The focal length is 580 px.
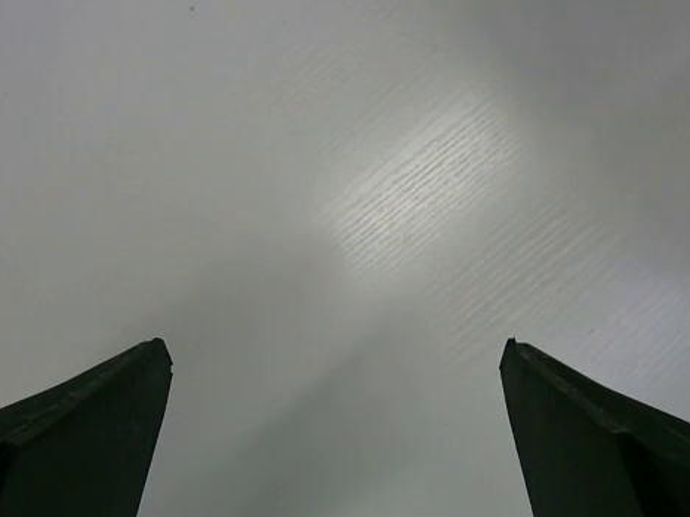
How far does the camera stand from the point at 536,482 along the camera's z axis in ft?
0.40

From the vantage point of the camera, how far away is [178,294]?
0.982 ft

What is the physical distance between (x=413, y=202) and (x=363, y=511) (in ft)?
0.55

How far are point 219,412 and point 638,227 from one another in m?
0.24

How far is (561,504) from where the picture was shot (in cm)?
10.6

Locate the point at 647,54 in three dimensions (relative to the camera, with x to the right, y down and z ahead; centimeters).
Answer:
(16.2, -10.9, 30.9)

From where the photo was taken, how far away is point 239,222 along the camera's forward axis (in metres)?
0.30

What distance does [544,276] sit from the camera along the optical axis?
306 millimetres

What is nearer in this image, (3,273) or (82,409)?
(82,409)

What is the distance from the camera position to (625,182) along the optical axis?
308mm

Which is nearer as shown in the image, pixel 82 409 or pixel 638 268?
pixel 82 409

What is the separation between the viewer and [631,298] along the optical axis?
308 millimetres

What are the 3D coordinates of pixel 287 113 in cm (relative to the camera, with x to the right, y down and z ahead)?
(-2.9, -7.4, 30.2)

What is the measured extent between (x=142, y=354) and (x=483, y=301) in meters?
0.21

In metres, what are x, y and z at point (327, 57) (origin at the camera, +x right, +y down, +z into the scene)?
(-0.009, -0.103, 0.303)

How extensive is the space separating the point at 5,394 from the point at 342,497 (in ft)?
0.60

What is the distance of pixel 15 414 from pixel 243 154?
0.721 ft

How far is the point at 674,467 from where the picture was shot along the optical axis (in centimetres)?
6.9

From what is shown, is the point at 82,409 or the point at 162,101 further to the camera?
the point at 162,101

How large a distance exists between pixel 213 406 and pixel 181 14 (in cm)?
20.1

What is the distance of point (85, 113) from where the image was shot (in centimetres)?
29.8
